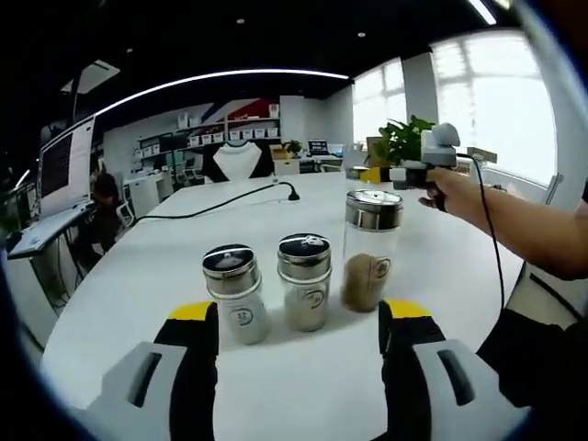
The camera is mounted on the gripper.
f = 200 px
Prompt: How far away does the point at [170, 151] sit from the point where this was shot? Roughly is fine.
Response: about 392 cm

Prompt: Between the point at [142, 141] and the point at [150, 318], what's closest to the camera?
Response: the point at [150, 318]

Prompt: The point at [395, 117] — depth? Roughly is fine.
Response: about 236 cm

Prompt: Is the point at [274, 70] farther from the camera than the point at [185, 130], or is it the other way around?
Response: the point at [185, 130]

